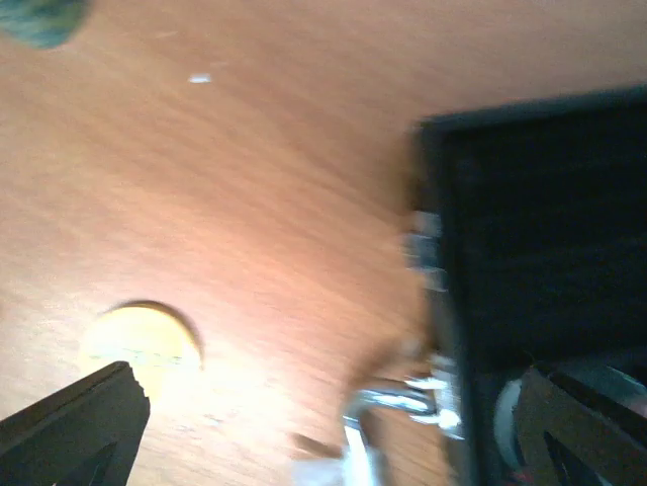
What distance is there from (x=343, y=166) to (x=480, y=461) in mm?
126

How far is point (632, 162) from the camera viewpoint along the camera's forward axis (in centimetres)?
15.5

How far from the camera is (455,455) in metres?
0.148

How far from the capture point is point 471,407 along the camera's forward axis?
0.459ft

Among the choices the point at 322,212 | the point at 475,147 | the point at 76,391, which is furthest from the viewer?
the point at 322,212

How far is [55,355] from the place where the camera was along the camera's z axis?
16.6 cm

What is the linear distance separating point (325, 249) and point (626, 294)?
128mm

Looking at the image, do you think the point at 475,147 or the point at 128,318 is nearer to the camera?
the point at 475,147

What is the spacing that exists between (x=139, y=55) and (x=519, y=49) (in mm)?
148

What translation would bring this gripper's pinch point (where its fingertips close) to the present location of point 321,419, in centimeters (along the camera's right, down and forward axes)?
(-0.2, 4.4, 7.9)

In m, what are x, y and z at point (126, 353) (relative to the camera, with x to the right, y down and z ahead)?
(-0.083, 0.047, 0.166)

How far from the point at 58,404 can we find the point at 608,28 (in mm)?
213

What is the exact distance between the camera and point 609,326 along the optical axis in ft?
0.520

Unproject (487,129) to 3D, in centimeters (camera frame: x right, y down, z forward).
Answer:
(5.4, -3.8, 13.1)

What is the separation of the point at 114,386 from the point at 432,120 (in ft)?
0.374

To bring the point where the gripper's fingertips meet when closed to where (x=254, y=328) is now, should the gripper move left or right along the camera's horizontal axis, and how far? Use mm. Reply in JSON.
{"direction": "left", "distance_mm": 31}

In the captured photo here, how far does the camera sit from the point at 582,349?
153 millimetres

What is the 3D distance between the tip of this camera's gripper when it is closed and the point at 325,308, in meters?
0.072

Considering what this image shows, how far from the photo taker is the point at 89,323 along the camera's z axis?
0.164 meters

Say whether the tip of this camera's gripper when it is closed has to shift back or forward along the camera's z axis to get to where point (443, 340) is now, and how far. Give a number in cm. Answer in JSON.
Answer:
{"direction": "forward", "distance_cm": 4.5}

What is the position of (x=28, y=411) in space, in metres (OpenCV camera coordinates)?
(-0.050, 0.029, 0.066)

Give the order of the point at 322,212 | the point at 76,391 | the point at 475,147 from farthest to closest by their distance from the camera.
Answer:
the point at 322,212
the point at 475,147
the point at 76,391

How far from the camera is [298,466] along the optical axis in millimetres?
177

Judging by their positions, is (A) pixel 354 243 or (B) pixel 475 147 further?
(A) pixel 354 243

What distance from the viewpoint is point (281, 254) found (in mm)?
163

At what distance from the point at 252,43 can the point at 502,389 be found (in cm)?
16.4
